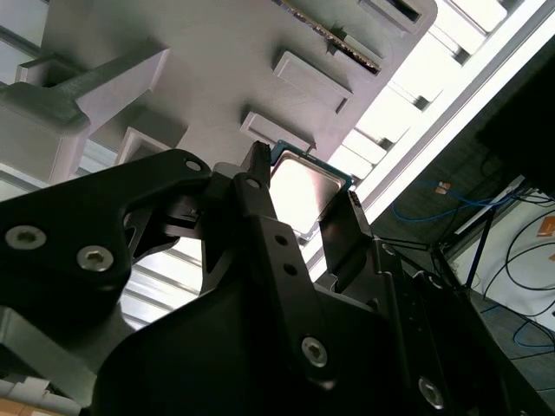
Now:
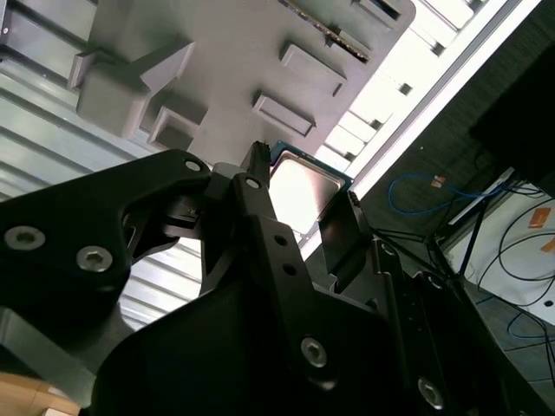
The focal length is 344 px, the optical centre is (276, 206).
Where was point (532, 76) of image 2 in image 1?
[542, 79]
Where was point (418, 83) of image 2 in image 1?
[436, 97]
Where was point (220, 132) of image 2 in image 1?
[203, 153]
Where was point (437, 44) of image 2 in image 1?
[461, 50]
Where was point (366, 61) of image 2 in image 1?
[376, 71]
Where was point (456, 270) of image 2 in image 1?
[462, 281]
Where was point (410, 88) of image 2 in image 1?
[427, 102]
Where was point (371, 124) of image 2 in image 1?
[380, 143]
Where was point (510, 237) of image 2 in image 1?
[517, 245]
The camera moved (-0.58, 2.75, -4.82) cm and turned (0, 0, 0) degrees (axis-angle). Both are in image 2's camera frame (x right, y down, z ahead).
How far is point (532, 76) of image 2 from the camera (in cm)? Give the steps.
In image 1: (542, 79)
Lens distortion: small
Corrected for the turn = (542, 79) rotated by (0, 0, 0) degrees = (542, 79)
Disparity in x = 542 - 532 = 10 px
Pixels from centre = 542 - 276 = 266 px
Depth = (focal length * move right - pixels from centre * move ahead) / disparity = (344 * (-0.58) - 266 * (-4.82)) / 10 = (-199.52 - (-1282.12)) / 10 = 1082.6 / 10 = 108.3 cm
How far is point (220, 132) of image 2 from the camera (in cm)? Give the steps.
In image 1: (203, 153)
Lens distortion: small
Corrected for the turn = (203, 153) rotated by (0, 0, 0) degrees = (203, 153)
Disparity in y = 153 - 132 = 21 px
Pixels from centre = 153 - 206 = -53 px
Depth = (focal length * move down - pixels from centre * move ahead) / disparity = (344 * 2.75 - (-53) * (-4.82)) / 21 = (946 - 255.46) / 21 = 690.54 / 21 = 32.9 cm
